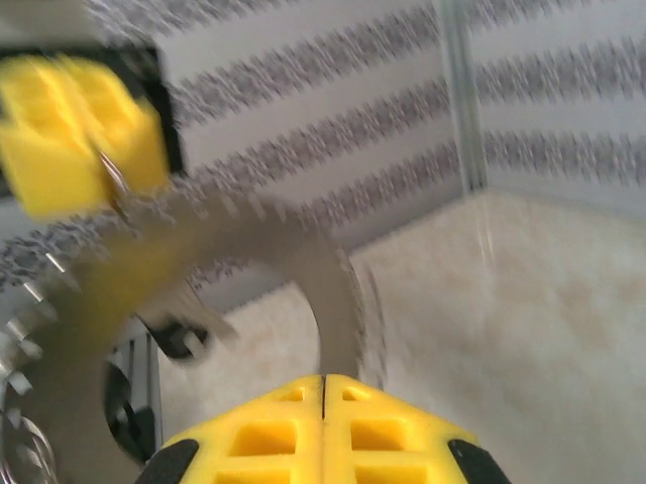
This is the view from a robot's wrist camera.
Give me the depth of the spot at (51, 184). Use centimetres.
~12.5 cm
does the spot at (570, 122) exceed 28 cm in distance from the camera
yes
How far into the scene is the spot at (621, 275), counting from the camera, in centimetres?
~48.1 cm
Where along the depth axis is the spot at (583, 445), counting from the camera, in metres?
~0.320 m
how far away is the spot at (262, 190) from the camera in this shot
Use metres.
~0.723 m
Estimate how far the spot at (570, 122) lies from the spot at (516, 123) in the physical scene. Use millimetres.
~112 mm
